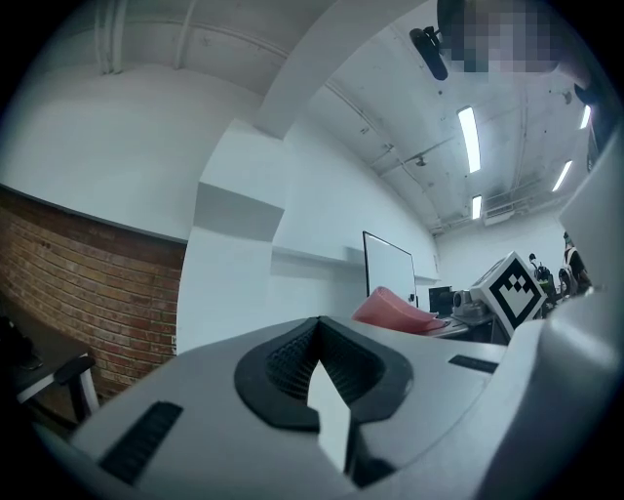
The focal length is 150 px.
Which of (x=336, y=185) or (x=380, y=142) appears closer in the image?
(x=336, y=185)

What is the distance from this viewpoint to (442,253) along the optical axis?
447.5cm

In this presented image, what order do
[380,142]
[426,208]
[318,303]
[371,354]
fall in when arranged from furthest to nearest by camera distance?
[426,208] → [380,142] → [318,303] → [371,354]

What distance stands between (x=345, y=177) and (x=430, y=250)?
4.055 metres

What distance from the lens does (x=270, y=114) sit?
67.4cm

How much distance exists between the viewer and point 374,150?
1874mm

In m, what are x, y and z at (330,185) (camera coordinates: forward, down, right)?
(1.345, -0.596, 0.158)

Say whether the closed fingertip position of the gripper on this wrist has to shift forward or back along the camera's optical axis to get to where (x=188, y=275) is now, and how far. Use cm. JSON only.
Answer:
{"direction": "forward", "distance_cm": 40.4}

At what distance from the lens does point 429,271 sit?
323.4cm

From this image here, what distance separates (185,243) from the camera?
627 millimetres

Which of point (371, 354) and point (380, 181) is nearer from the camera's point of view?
point (371, 354)

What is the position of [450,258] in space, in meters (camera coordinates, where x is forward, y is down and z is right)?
(4.128, 0.399, 4.908)

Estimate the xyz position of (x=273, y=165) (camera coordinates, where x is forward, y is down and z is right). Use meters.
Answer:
(0.739, -0.451, -0.221)

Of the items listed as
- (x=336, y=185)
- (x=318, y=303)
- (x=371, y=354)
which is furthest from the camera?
(x=336, y=185)

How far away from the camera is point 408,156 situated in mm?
1934

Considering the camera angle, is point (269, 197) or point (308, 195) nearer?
point (269, 197)

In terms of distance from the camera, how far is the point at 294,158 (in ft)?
3.733

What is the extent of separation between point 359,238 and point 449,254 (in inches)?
207.92

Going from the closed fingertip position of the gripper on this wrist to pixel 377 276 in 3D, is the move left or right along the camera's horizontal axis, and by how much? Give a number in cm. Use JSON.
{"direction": "right", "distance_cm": 53.0}

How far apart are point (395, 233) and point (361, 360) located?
2.411 meters

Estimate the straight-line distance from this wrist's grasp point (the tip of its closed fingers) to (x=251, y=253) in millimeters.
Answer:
683

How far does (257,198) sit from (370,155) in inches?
82.89

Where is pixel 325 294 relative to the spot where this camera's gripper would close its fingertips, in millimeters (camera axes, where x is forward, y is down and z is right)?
(1070, 337, 88)

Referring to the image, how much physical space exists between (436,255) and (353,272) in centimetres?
502.4

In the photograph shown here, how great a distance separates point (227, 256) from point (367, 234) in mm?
1045

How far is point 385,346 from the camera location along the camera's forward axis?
67mm

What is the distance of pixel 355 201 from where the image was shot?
5.119 ft
